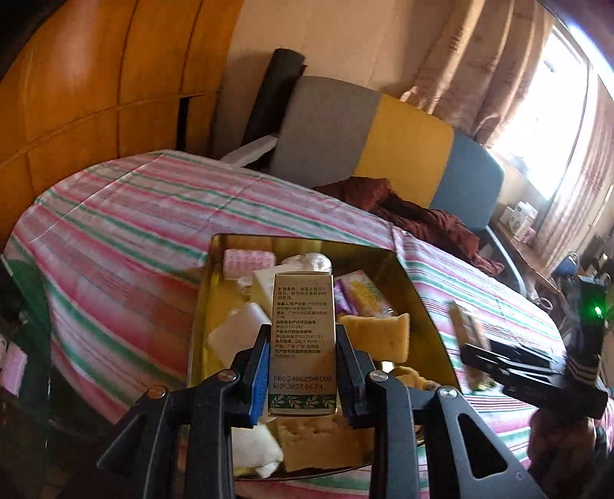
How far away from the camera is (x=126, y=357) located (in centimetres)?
19.2

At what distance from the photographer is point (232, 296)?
29.2cm

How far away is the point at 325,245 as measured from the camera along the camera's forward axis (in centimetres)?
34.0

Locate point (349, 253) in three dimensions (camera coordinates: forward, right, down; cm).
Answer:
(35.4, 7.2, -2.3)

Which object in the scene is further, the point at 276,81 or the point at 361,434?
the point at 276,81

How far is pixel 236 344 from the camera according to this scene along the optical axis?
0.635 feet

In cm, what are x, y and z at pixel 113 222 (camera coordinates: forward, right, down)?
(33.1, -35.2, -8.7)

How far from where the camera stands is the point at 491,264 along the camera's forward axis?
0.678 meters

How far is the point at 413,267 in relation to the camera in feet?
1.476

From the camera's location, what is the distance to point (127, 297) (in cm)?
24.4

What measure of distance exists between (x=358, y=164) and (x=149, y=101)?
36.92 inches

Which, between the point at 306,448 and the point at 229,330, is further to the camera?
the point at 229,330

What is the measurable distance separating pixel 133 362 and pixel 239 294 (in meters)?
0.160

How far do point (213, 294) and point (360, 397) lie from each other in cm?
25.1

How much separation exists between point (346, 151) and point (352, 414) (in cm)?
103.8

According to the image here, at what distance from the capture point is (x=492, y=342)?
0.620 ft

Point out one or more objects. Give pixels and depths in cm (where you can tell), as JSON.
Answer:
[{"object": "gold tray", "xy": [422, 307], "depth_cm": 28.7}, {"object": "green leaf band", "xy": [302, 402]}, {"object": "maroon cloth", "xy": [422, 219], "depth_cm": 63.9}]

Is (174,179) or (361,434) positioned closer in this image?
(361,434)
